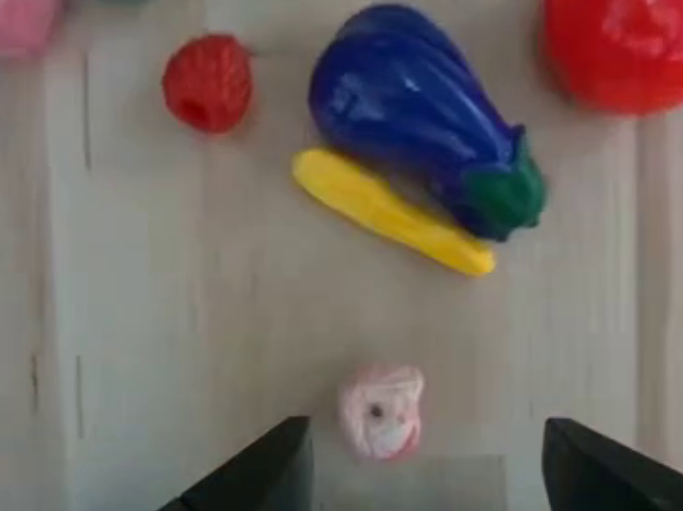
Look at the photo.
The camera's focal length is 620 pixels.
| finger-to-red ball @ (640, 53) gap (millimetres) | 118 |
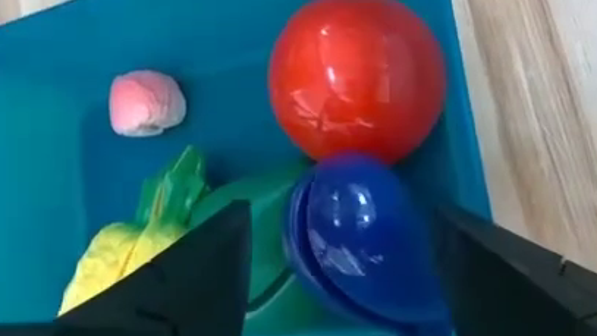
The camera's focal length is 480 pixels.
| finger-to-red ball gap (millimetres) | 45 |
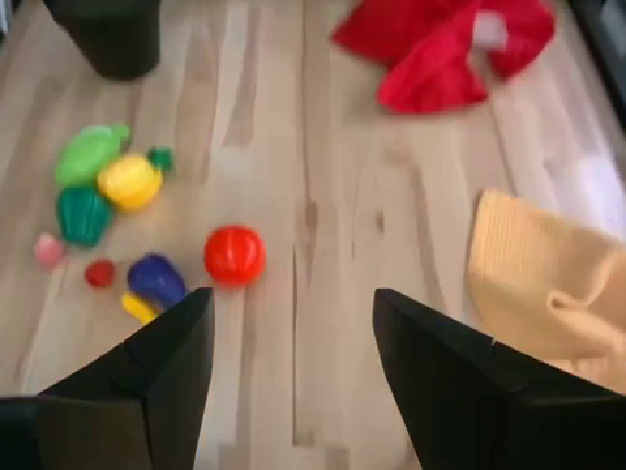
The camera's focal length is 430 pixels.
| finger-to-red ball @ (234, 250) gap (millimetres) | 250 |
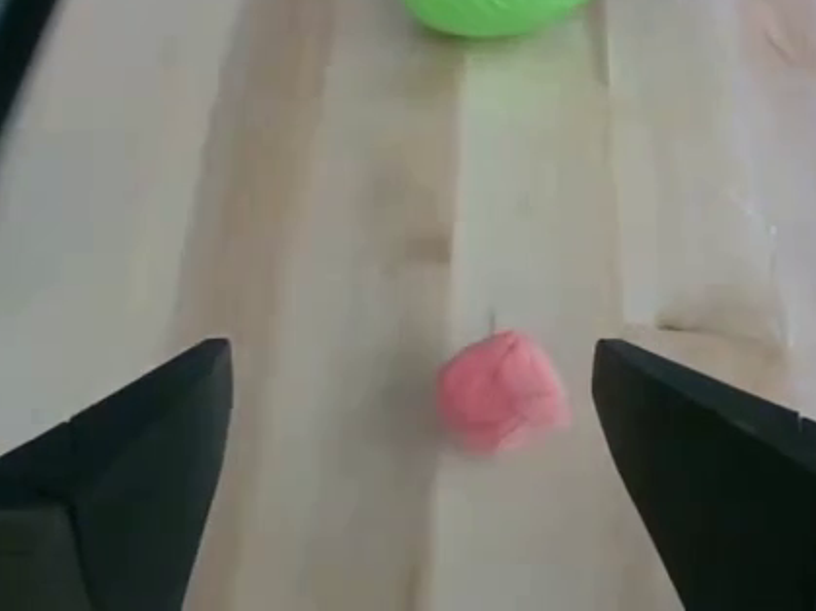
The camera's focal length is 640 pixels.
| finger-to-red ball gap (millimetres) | 38 |
